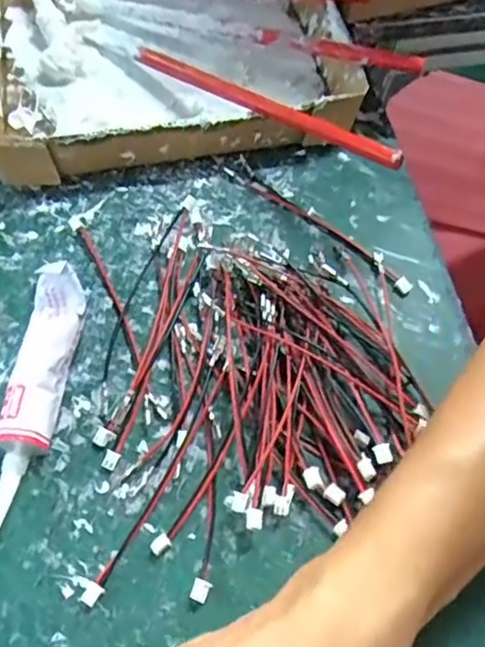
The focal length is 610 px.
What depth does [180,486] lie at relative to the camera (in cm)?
29.8

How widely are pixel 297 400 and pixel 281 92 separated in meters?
0.244

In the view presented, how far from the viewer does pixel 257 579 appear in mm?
280

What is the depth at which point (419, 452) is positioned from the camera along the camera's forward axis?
0.231 meters

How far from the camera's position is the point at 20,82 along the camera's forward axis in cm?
42.4

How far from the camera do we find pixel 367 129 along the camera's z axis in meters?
0.414

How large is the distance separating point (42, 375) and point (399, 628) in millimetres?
195

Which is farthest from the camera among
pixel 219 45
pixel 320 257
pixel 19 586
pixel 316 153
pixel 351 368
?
pixel 219 45

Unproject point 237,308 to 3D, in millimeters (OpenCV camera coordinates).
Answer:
(-2, -8, 332)

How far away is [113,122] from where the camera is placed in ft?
1.321

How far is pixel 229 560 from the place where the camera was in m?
0.283

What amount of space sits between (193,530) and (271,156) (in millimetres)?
237

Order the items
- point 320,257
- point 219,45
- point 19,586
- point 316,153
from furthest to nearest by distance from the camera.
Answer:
point 219,45, point 316,153, point 320,257, point 19,586

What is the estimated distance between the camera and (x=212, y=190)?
38.3 centimetres

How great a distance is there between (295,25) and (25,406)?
357mm

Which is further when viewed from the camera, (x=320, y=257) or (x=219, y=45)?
(x=219, y=45)

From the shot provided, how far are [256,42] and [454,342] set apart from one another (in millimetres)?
247

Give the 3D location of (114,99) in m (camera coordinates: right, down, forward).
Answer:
(-0.087, -0.153, 0.415)

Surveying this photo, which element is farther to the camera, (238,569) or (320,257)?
(320,257)

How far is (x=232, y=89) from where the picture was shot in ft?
1.232

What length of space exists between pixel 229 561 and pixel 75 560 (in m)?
0.069

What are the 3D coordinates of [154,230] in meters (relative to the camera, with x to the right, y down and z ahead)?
(-0.052, -0.055, 0.364)

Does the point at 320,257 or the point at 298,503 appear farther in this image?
the point at 320,257
